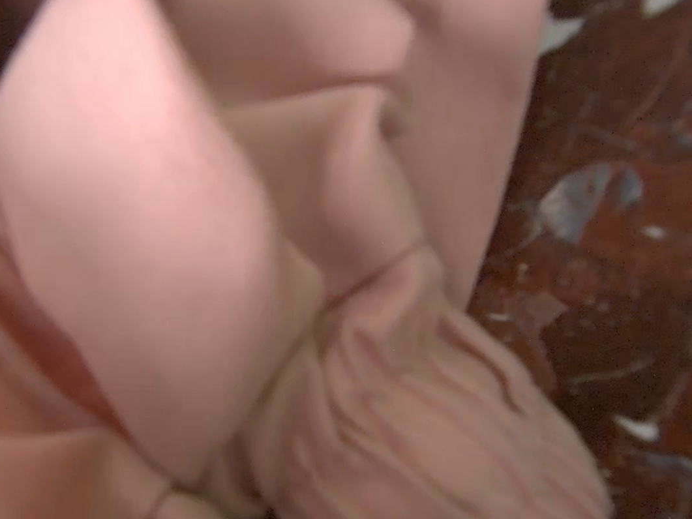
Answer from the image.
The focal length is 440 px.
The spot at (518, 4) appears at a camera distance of 2.7 inches.
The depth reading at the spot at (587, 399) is 2.9 inches.
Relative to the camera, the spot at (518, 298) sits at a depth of 3.0 inches.
